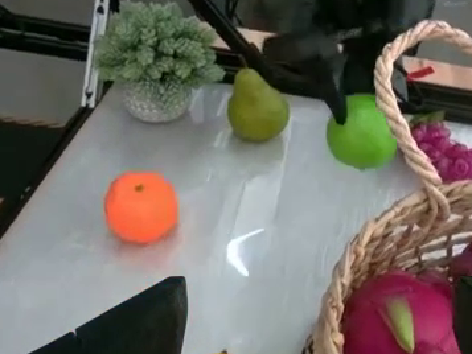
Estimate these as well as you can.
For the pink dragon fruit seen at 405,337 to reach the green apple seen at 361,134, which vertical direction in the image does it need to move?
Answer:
Up.
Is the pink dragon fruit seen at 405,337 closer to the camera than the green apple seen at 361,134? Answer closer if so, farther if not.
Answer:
Closer.
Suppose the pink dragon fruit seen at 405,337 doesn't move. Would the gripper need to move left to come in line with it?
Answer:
No.
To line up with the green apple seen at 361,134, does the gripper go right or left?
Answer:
Right.
